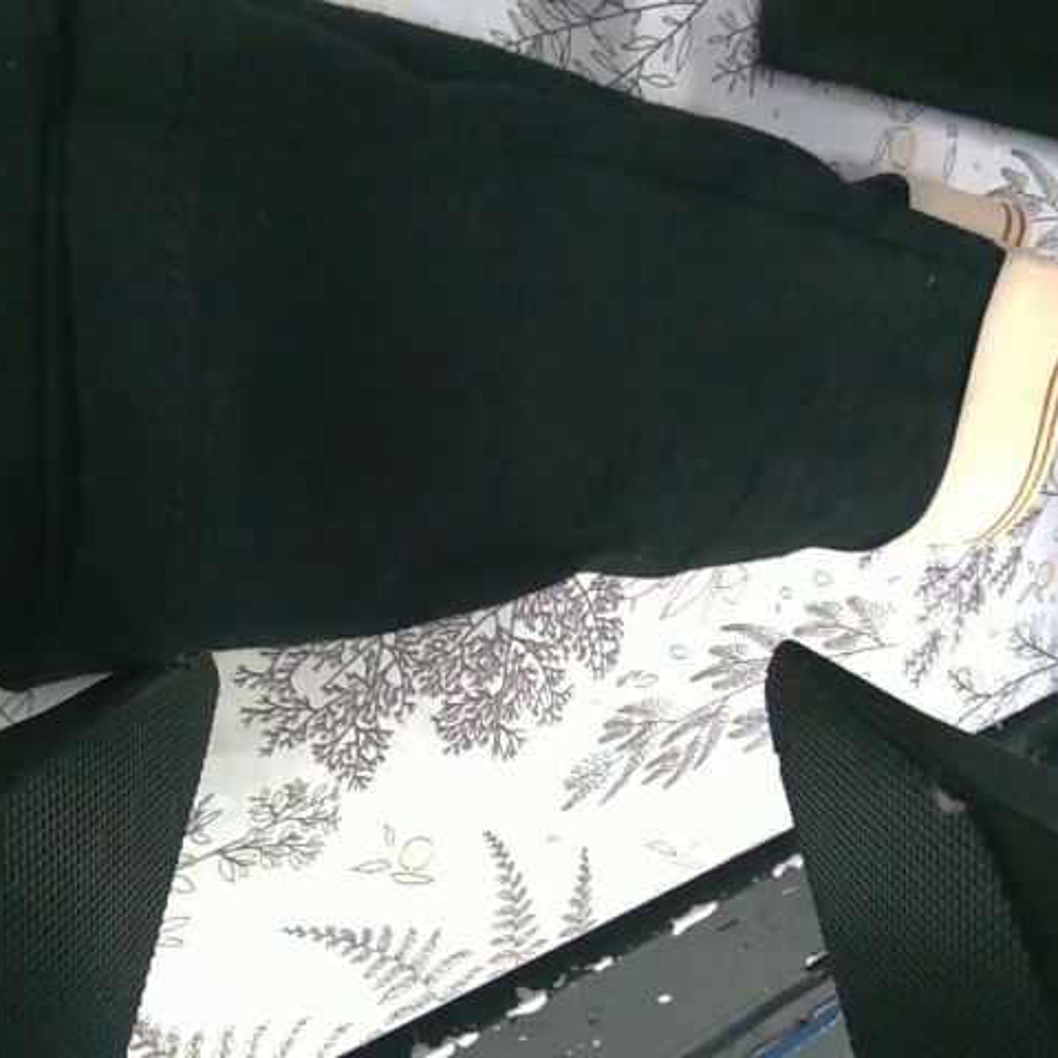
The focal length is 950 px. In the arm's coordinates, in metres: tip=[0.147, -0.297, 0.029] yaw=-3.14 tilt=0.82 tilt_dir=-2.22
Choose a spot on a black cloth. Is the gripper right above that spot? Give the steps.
Black cloth: at (327, 329)
Spot straight below the gripper: (441, 628)
Gap right in the image ~ -0.022 m
Gap up in the image ~ 0.050 m
Image right, in the arm's axes = (cos(yaw), sin(yaw)) = (cos(-3.14), sin(-3.14)) = (-1.000, -0.002)
Image up, in the arm's axes = (-sin(yaw), cos(yaw)) = (0.002, -1.000)
Move = gap right * image right + gap up * image up = -0.022 * (-1.000, -0.002) + 0.050 * (0.002, -1.000) = (0.022, -0.050) m
Target = tip + move = (0.147, -0.297) + (0.022, -0.050) = (0.169, -0.347) m
Length of the move = sqrt(0.022**2 + (-0.050)**2) = 0.055 m
Lined up (within 0.02 m)? 0.055 >= 0.02, so no
